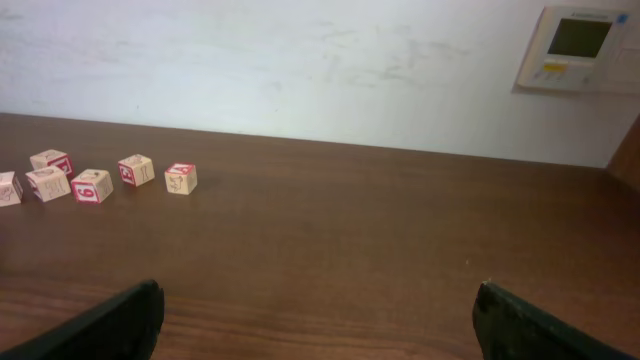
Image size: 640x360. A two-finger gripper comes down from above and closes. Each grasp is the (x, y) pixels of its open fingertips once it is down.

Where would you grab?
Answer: [[117, 172], [146, 185]]

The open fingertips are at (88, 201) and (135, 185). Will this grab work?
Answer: No

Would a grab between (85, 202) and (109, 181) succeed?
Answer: Yes

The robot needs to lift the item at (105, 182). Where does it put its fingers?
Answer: [[73, 201], [117, 184]]

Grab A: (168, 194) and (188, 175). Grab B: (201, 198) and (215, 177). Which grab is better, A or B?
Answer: A

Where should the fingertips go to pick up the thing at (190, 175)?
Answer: [[163, 182], [200, 186]]

